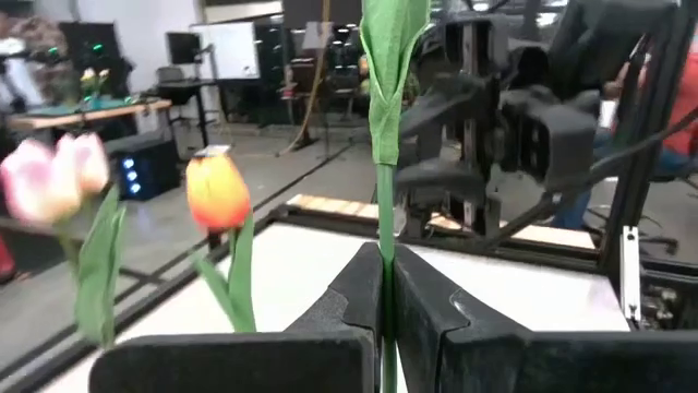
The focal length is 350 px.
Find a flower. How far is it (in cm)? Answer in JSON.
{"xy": [37, 173], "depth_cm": 20.0}
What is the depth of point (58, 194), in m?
0.208
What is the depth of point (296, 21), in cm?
491.4
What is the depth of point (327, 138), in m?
5.202
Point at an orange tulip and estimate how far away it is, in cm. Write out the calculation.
Pixel: (216, 187)
Endpoints: (212, 155), (223, 230)
Apparent size = √((223 − 212)² + (230 − 155)²) = 76 px
Real size ≈ 4.7 cm
Depth = focal length × real size ÷ apparent size = 350 × 4.7 ÷ 76 = 21.6 cm
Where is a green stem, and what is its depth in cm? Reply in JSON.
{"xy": [384, 169], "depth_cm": 9.7}
